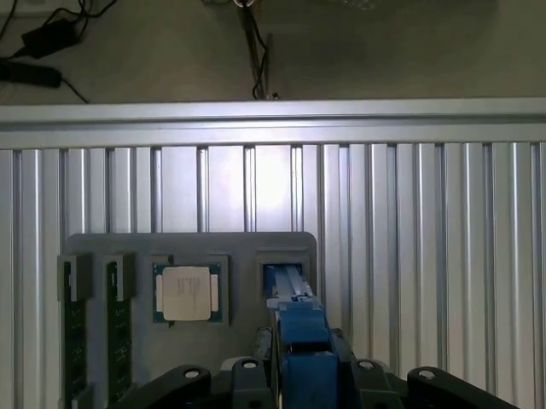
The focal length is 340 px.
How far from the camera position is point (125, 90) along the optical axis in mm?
1133

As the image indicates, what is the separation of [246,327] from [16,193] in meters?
0.228

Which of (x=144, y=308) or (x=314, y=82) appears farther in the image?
(x=314, y=82)

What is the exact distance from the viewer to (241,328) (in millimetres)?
272

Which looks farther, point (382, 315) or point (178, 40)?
point (178, 40)

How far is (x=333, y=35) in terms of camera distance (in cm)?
111.3

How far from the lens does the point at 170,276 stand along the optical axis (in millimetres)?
258

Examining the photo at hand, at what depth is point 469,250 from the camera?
277 millimetres

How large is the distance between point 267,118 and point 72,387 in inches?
10.32

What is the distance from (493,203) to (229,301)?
0.768ft

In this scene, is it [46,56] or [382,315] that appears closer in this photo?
[382,315]

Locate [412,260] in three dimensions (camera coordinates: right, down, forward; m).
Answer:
(0.116, 0.043, 0.277)

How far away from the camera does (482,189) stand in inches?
10.97

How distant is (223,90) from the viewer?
112.4 centimetres

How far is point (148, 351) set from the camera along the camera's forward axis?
0.273 meters

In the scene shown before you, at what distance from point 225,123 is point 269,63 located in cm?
92.7

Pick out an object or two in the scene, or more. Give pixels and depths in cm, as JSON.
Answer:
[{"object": "grey tray", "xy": [243, 251], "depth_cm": 27.2}]

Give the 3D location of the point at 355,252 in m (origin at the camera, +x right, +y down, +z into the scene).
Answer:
(0.069, 0.037, 0.278)
